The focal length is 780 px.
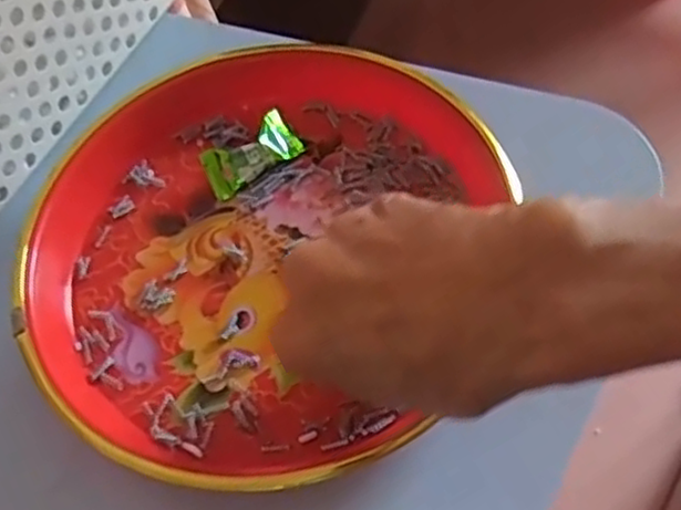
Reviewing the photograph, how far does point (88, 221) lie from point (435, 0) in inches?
62.41

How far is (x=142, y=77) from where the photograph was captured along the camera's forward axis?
0.449 meters

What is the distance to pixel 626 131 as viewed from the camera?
1.263ft

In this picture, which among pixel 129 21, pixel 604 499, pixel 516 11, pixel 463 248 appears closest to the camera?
pixel 463 248

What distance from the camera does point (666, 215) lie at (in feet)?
0.682

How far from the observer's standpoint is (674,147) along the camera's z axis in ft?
5.562

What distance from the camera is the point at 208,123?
0.411 meters

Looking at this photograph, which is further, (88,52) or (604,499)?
(604,499)

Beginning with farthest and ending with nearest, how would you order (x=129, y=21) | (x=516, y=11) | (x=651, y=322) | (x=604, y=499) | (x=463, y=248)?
1. (x=516, y=11)
2. (x=604, y=499)
3. (x=129, y=21)
4. (x=463, y=248)
5. (x=651, y=322)

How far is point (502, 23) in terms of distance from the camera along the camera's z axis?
5.976 ft

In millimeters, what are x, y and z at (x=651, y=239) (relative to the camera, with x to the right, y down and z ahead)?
(83, -4, 204)

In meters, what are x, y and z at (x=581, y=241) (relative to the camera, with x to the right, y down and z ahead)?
(0.065, -0.004, 0.208)

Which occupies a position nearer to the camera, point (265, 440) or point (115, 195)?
point (265, 440)

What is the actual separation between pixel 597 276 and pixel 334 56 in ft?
0.790

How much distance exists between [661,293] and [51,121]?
320 millimetres

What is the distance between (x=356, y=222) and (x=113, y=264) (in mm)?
161

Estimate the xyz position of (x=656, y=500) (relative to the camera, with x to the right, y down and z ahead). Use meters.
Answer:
(0.388, 0.303, 0.945)

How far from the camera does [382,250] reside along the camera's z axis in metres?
0.244

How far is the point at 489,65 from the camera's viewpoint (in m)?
1.861

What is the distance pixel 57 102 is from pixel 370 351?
0.256 m

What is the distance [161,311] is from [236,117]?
11.8 centimetres

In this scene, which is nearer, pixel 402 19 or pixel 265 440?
pixel 265 440

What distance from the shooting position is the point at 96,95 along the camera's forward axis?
431 mm
